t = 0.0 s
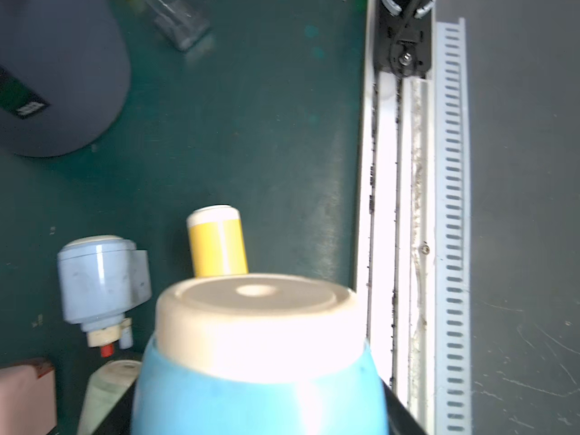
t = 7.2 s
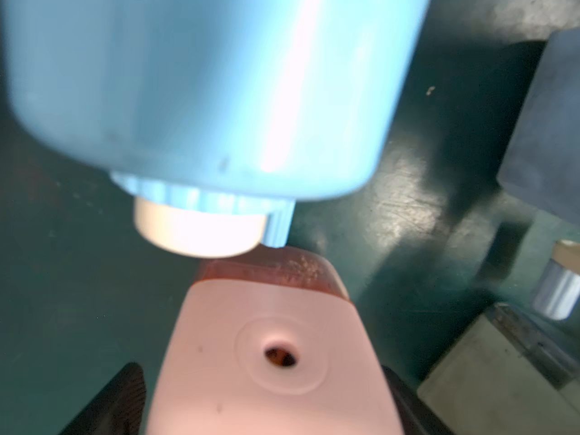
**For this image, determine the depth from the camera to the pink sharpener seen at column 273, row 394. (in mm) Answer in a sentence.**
The depth is 64 mm.

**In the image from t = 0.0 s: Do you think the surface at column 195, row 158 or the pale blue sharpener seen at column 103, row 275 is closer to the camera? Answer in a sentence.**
The pale blue sharpener seen at column 103, row 275 is closest.

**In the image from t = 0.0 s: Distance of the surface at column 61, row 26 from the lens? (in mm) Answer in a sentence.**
The depth is 206 mm.

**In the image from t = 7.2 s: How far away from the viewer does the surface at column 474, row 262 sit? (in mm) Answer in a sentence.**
That's 138 mm.

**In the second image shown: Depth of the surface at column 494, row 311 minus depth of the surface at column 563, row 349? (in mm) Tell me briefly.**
Close to 25 mm.

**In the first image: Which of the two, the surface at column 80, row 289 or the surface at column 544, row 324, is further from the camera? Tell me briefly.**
Farther: the surface at column 544, row 324

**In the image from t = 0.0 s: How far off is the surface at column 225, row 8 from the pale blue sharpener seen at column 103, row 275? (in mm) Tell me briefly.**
About 334 mm, straight-line.

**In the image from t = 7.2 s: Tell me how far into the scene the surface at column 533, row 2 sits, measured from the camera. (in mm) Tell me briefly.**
Around 107 mm.

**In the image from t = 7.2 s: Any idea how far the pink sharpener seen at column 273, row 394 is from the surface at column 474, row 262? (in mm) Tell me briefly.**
Straight line: 110 mm.

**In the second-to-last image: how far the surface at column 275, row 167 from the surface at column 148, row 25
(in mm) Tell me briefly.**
Looks like 232 mm.

